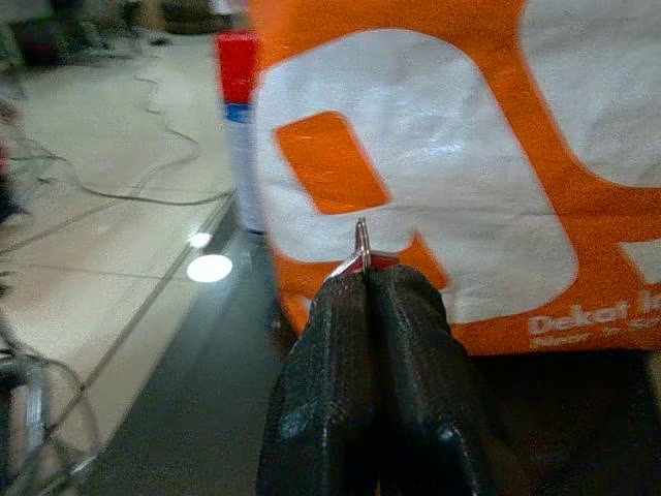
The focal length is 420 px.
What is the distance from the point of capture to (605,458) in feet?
0.796

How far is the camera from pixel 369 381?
0.062 metres

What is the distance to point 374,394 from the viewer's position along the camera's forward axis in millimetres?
62

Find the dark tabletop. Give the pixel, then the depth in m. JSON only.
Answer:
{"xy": [196, 381], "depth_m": 0.306}

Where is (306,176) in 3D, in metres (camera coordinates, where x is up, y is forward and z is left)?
(0.036, 0.227, 0.013)

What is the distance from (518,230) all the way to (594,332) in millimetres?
88

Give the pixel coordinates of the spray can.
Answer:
[239,134]

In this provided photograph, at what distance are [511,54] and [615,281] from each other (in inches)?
5.15

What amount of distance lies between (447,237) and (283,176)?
0.096 meters

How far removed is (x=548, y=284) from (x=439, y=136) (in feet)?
0.333

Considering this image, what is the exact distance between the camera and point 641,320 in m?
0.232

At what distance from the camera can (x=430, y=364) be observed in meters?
0.062

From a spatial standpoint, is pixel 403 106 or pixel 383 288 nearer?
pixel 383 288

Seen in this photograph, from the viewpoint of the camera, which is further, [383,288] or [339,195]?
[339,195]

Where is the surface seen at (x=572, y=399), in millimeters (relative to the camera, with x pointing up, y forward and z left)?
(-100, 267, -155)

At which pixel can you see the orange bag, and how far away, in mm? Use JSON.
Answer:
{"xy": [464, 156], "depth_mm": 195}

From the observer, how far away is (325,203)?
0.228 metres

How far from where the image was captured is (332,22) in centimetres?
18.9

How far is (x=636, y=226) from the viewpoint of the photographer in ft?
0.655
